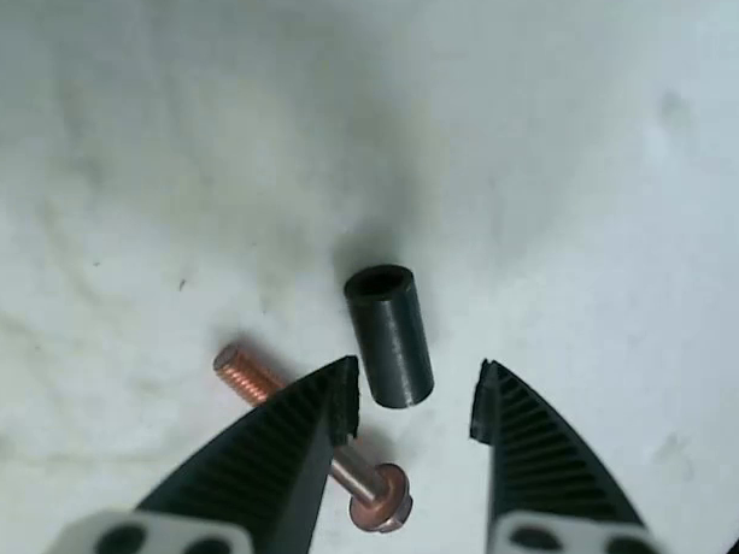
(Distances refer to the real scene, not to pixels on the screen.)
Quick check: how far is the spot at pixel (512,349) from the spot at pixel (570,5)? No need to be exact. around 124mm
Tell me whether the white desk @ (590,164) is closer to the camera than the spot at pixel (433,495). (yes/no) yes
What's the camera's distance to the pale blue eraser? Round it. not visible
Find a copper bolt and give the pixel. (246,376)
Give a pixel on a black sleeve, and its distance along the optical axis in millimeters. (391,335), 163mm
